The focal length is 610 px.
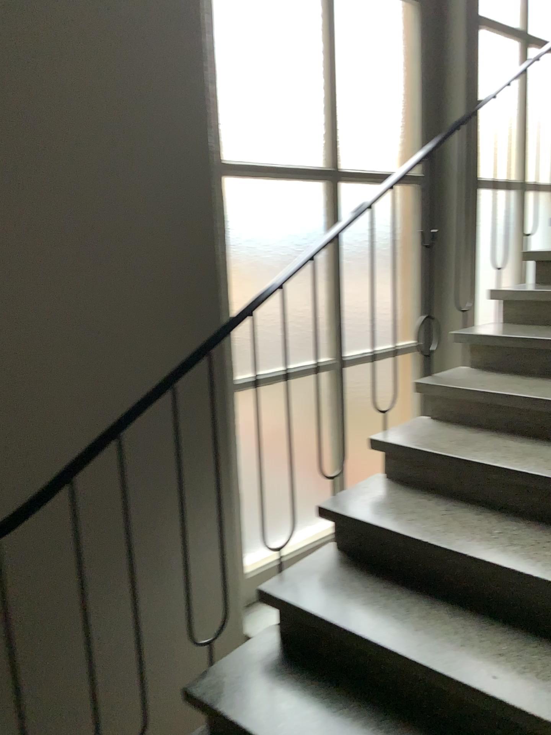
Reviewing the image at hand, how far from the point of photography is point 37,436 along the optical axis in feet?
5.68

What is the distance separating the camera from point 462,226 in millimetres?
3041

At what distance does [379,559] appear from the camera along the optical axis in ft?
6.49

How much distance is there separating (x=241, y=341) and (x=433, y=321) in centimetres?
133

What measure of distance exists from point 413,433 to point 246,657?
1.01m

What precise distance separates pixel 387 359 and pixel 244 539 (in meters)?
1.35

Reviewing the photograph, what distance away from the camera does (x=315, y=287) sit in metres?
2.66

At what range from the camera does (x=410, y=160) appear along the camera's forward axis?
9.57 ft

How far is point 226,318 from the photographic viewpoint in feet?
6.58

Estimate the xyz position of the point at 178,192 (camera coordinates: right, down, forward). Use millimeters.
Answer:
(-304, -527, 1932)

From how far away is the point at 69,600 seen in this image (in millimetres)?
1837

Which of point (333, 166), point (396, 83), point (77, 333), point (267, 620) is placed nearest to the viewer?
point (77, 333)

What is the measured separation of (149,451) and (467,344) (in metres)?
1.49

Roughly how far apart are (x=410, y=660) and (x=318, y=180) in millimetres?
1870

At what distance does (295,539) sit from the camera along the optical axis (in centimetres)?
273

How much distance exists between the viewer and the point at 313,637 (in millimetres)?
1799

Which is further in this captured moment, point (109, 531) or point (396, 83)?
point (396, 83)

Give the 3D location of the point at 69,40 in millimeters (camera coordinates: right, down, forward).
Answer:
(-558, -867, 1663)

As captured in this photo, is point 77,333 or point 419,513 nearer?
point 77,333

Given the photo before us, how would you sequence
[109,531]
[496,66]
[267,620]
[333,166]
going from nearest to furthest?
[109,531], [267,620], [333,166], [496,66]

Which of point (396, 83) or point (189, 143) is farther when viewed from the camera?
point (396, 83)

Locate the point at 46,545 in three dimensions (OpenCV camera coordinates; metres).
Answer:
(-0.66, 0.54, 1.78)

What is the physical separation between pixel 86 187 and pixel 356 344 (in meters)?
1.67
